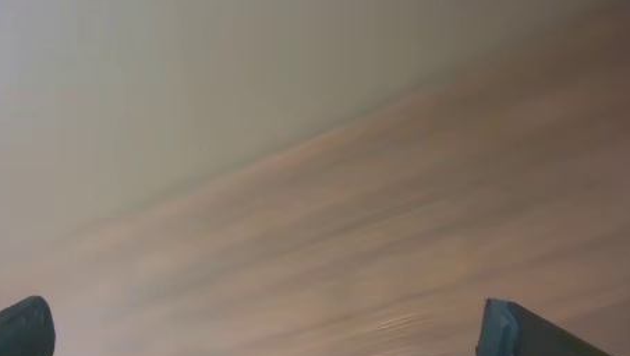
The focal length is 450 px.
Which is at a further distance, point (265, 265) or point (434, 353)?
point (265, 265)

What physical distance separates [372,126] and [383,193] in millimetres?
150

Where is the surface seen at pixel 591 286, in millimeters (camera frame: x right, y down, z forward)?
(161, 63, 282)

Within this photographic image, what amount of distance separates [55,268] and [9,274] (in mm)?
138

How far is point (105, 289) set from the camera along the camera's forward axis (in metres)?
0.530

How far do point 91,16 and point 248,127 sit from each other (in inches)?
9.81

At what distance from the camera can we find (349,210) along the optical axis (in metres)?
0.451

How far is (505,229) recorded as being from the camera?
346 mm

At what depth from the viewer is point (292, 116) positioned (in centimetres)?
62.3

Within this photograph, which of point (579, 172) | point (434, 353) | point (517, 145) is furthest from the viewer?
point (517, 145)

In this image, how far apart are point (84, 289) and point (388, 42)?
0.498 meters

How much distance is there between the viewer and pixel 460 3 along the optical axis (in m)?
0.558

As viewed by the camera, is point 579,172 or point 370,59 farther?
point 370,59

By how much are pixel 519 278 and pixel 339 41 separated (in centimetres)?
37.1

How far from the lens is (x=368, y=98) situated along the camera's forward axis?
2.016 ft

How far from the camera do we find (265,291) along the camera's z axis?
40.5cm

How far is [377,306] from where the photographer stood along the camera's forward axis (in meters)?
0.338

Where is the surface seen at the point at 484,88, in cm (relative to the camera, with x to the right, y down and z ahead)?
(19.2, -10.3, 53.2)

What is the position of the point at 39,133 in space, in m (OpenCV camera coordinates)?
(-0.399, -0.064, 0.616)

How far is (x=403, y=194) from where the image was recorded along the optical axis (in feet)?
1.424

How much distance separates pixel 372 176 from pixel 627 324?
0.260 m

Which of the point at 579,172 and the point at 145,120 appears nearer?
the point at 579,172

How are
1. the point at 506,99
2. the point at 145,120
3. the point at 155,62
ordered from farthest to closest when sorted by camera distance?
the point at 145,120
the point at 155,62
the point at 506,99
